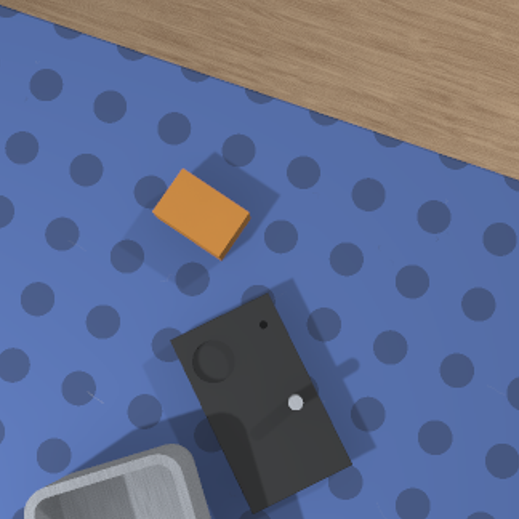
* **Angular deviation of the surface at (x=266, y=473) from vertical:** 90°
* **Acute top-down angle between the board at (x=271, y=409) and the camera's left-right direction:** 64°
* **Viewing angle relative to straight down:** 10°
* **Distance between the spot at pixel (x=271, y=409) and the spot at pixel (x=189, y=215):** 12 cm
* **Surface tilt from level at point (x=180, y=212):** 0°
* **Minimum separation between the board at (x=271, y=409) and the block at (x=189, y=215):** 3 cm
